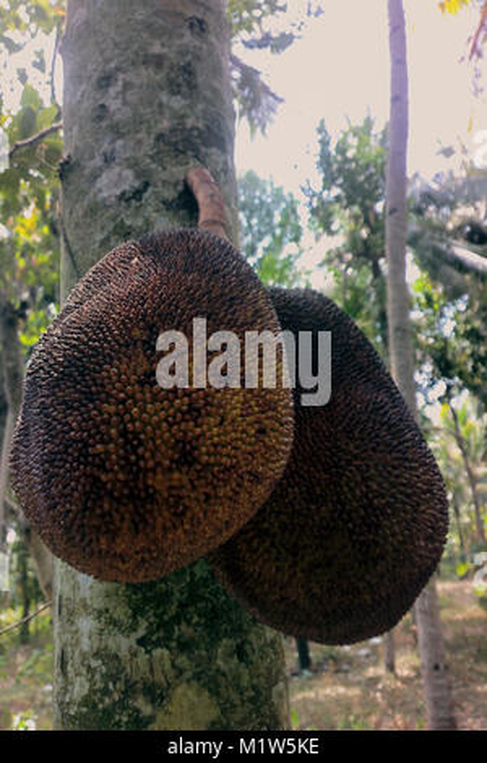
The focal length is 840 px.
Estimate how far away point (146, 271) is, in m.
0.753
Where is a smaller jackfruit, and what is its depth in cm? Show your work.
Location: (343, 504)
Opposite edges: (330, 643), (349, 318)
Apparent span = sqrt((349 - 330)^2 + (643 - 318)^2) = 326 px
Real span ≈ 31.0 cm
Distance from the camera = focal length * real span / apparent span = 840 * 31.0 / 326 = 79.9 cm
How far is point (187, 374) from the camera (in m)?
0.673
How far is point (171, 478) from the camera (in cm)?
63.7
